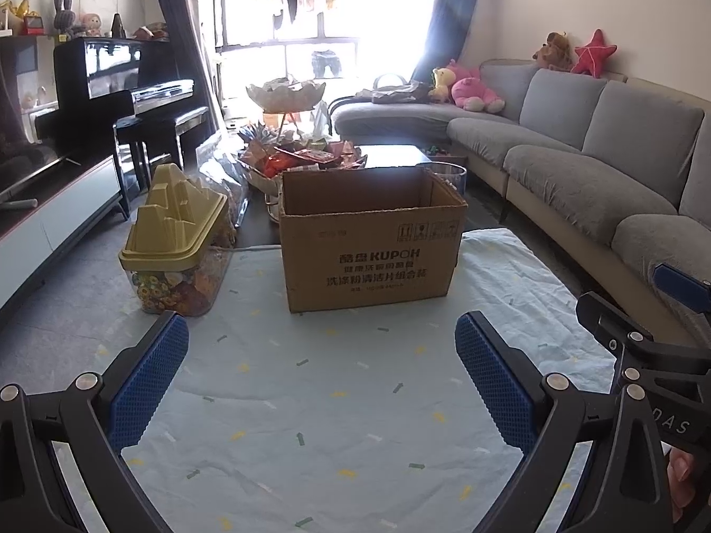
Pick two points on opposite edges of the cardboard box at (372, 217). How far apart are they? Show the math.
True span ≈ 20.7 cm
Edge pixels: (369, 168), (379, 305)
Span in pixels = √((379 - 369)² + (305 - 168)²) = 137 px
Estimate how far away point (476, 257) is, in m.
0.530
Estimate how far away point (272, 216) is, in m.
0.693
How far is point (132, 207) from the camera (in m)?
1.818
